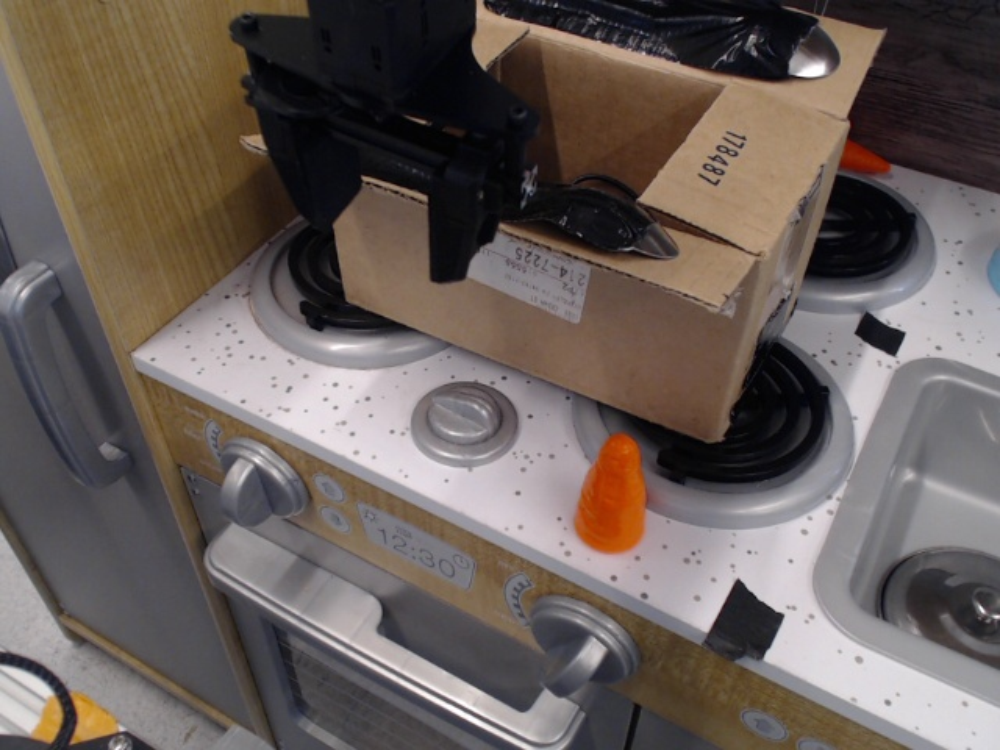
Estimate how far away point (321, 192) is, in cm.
32.6
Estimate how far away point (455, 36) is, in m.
0.279
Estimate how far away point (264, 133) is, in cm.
30.1
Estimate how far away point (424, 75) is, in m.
0.272
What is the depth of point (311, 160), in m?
0.312
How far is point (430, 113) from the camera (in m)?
0.268
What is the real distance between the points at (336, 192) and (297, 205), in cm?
1.6
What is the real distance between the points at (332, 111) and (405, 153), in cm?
2.8
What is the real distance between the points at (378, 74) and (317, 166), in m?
0.065
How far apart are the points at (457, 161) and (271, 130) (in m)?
0.065
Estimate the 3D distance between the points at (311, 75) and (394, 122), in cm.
2.9
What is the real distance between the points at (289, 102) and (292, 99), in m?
0.002
